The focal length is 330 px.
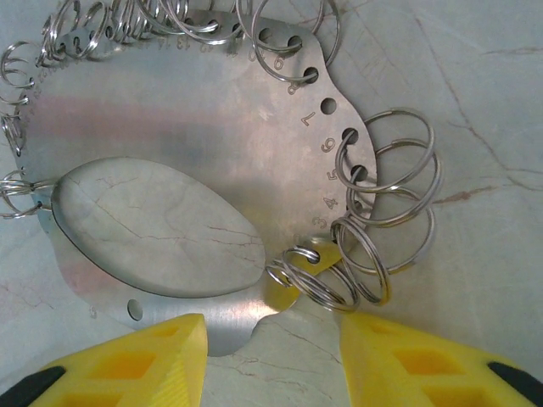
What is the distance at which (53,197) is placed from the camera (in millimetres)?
161

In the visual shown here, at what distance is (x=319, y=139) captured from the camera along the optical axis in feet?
0.30

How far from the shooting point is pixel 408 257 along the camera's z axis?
83 millimetres

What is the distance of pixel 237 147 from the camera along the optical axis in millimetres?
104

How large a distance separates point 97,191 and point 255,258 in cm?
8.2

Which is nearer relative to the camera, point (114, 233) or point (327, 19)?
point (327, 19)

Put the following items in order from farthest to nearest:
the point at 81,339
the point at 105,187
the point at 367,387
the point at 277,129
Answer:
1. the point at 81,339
2. the point at 105,187
3. the point at 277,129
4. the point at 367,387

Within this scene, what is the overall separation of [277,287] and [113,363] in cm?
4.9

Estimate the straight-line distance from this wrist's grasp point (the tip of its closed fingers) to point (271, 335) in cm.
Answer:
1.6

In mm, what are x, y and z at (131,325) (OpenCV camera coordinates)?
(-59, 52, 143)

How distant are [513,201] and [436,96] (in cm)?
2.8

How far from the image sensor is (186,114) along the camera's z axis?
113 mm

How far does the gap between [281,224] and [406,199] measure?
0.118ft

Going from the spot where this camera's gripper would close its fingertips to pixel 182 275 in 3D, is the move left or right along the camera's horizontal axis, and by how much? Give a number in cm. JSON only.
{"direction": "left", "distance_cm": 3.3}

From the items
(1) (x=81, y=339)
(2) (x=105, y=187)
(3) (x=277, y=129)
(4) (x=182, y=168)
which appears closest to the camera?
(3) (x=277, y=129)

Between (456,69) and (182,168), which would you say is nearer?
(456,69)

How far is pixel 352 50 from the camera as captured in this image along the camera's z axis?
8.3 centimetres

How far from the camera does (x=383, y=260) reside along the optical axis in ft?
0.28

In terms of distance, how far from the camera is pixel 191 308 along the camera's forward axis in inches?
4.85

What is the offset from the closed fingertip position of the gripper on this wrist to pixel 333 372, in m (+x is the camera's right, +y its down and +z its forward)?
(0.018, 0.014, 0.004)

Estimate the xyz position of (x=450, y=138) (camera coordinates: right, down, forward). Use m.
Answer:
(0.041, -0.015, 0.075)

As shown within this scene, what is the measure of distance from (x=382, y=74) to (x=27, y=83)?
16.7 cm

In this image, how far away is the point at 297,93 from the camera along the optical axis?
3.60 inches

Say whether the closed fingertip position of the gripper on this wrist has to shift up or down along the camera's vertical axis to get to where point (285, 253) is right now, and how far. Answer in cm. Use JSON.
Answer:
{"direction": "up", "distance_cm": 2.0}

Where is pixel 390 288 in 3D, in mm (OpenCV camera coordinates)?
(32, 22, 85)

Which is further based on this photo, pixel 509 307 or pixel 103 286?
pixel 103 286
